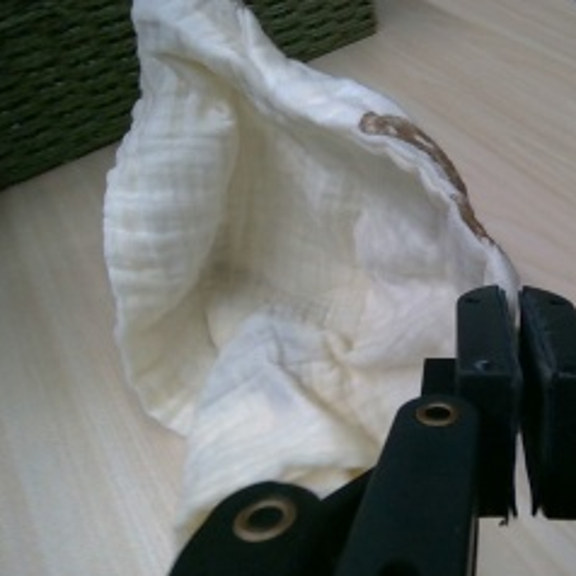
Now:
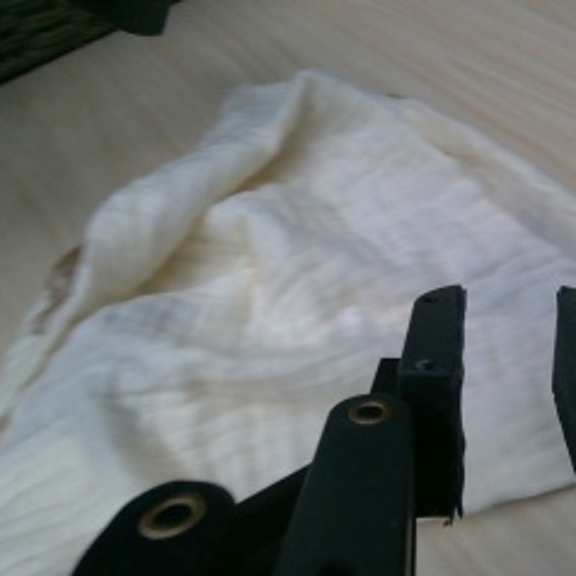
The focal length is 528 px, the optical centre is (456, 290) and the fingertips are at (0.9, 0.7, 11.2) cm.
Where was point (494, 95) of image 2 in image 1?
[546, 165]
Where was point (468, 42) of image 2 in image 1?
[524, 121]
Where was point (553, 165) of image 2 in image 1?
out of view
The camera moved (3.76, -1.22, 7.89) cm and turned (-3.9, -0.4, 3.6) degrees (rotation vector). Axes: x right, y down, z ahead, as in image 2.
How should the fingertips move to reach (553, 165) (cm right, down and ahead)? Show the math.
Same point in image 1: out of view, so can't triangulate
Depth ≈ 22.6 cm
Right of the camera = (x − centre x) × depth / focal length = (553 − 456) × 22.6 / 528 = 4.2 cm
Down from the camera = (y − centre y) × depth / focal length = (165 − 290) × 22.6 / 528 = -5.4 cm
Offset = (right, down, depth) − fingertips = (4.2, -5.4, 22.6) − (0.9, 0.7, 11.2) = (3.3, -6.1, 11.4) cm
Is that point where the fingertips would close? no
